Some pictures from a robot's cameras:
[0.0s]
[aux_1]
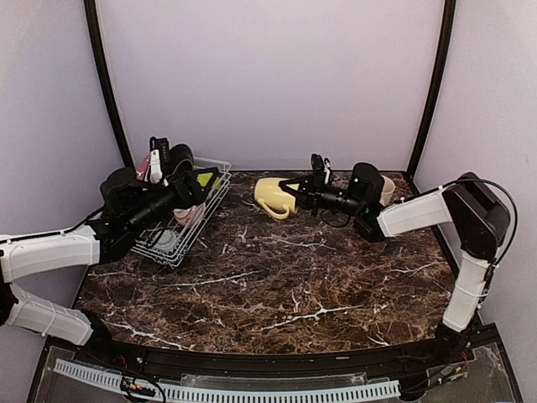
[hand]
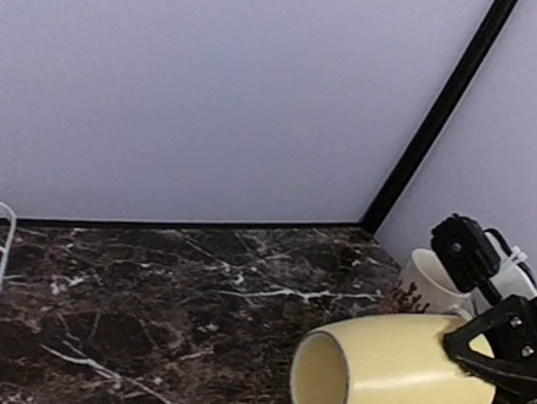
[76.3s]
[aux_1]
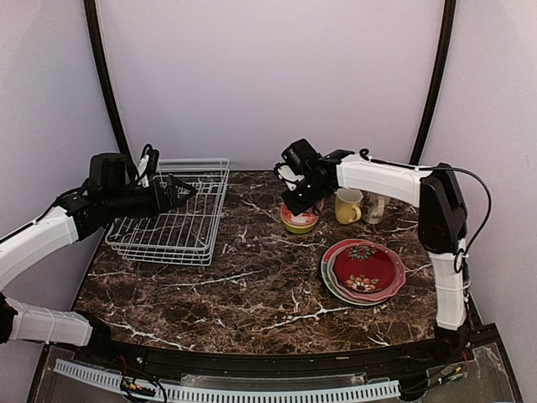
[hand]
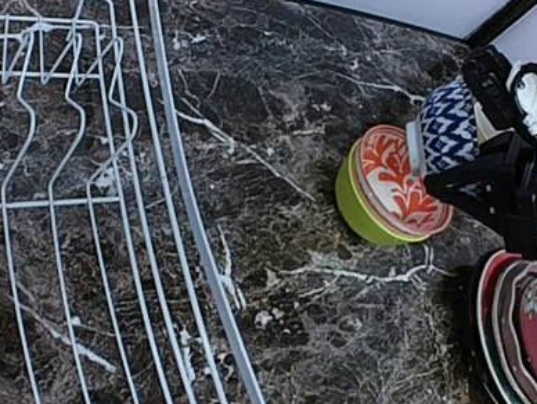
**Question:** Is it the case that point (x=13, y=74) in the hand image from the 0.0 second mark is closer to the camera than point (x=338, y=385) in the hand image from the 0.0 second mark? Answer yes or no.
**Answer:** no

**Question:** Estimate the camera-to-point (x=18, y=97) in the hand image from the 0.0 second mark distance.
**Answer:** about 17.6 inches

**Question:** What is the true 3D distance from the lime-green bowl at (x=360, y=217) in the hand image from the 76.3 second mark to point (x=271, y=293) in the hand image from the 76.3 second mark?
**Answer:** about 4.2 inches

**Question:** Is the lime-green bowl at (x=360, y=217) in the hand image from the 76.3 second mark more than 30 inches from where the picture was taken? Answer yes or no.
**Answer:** no

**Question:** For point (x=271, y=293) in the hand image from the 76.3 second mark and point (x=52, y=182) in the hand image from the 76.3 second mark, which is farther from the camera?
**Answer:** point (x=271, y=293) in the hand image from the 76.3 second mark

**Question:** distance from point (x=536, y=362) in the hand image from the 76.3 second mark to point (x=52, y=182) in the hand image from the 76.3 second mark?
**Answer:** about 18.8 inches

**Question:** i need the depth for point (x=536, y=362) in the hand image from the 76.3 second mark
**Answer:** about 16.4 inches

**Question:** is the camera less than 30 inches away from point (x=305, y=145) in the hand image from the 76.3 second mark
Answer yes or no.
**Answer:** yes

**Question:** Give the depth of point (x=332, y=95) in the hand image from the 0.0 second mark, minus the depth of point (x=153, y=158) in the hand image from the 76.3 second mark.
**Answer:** 12.6 inches

